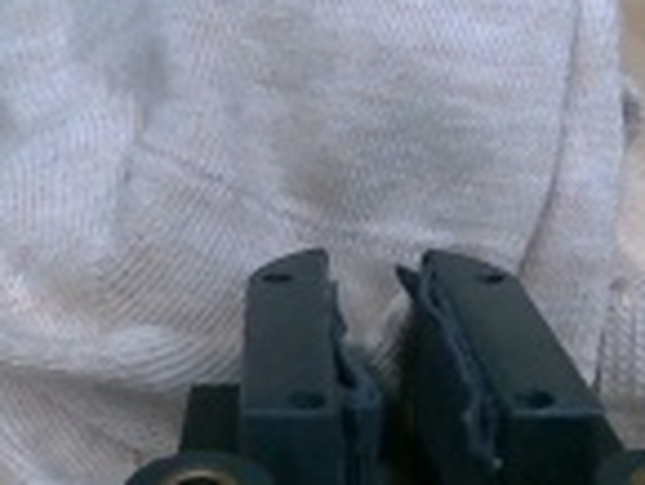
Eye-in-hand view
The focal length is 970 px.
How far into the scene is the sock at [286, 113], counting from the camera? Answer in inches. 4 inches.
Estimate the distance between the camera and point [620, 456]. Answer in inches. 3 inches, roughly.
I need to know if point [326, 407] is closer than 3.9 inches to the camera. Yes.
How far is point [353, 144] from me, looking through this camera? Answer in inches. The camera is 4 inches from point [353, 144].
How far is point [28, 113] from where the picture was taken? Answer in inches. Depth: 4 inches.
camera to point [375, 51] distance pls
Answer in inches. I'd say 4 inches.
